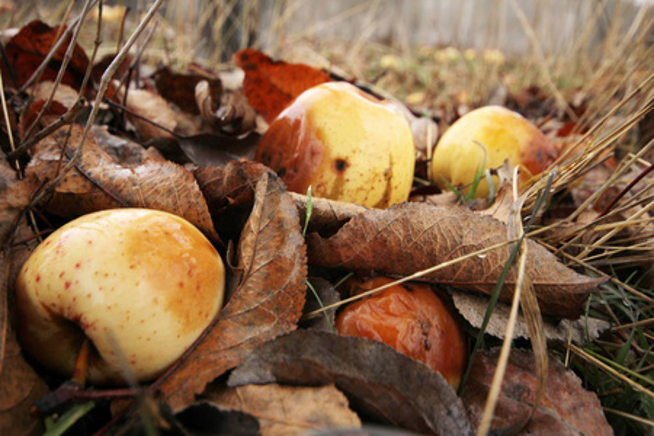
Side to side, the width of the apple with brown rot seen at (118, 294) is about 2.5 inches.
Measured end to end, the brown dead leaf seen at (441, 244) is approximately 4.1 inches.
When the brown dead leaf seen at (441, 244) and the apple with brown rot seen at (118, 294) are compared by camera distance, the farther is the brown dead leaf.
